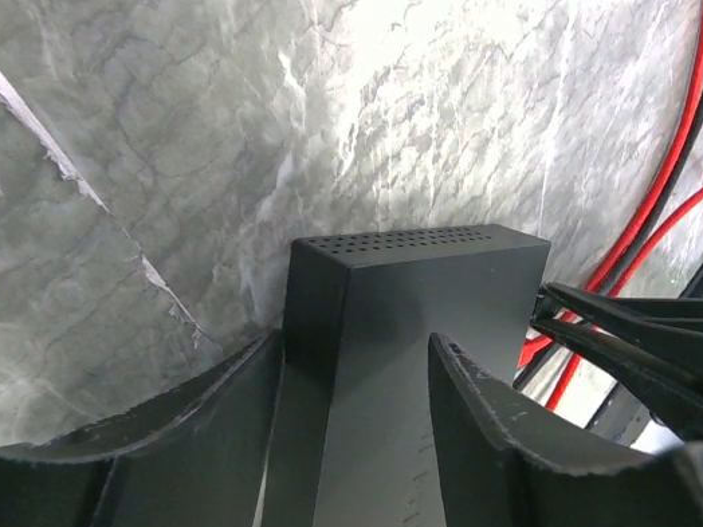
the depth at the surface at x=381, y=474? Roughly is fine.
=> 17 cm
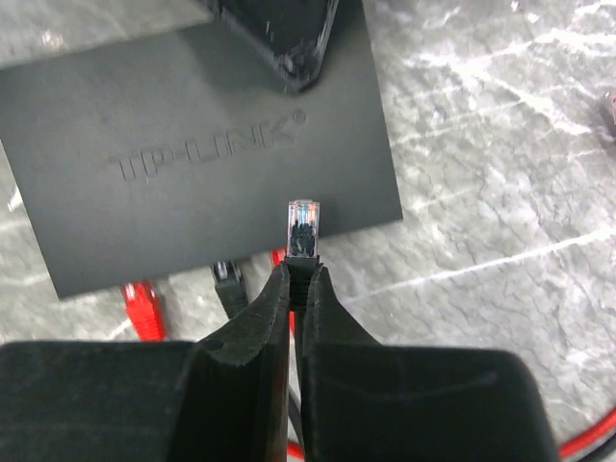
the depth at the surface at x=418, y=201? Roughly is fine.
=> 19 cm
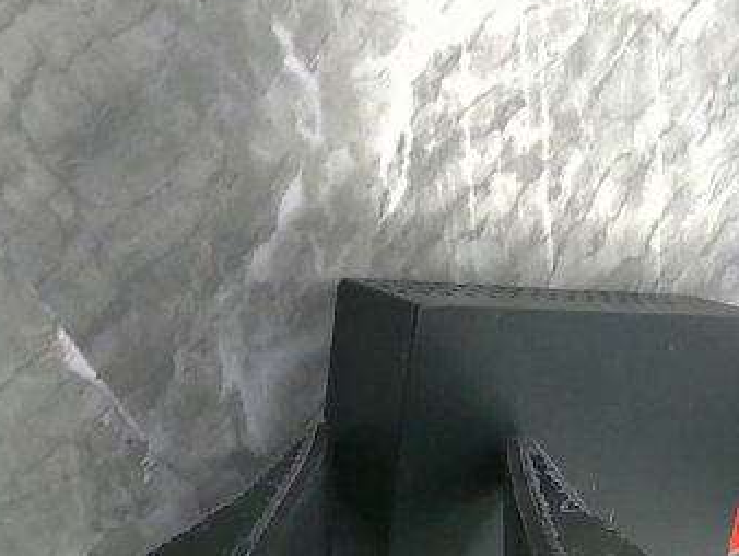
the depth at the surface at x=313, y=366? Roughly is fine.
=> 15 cm
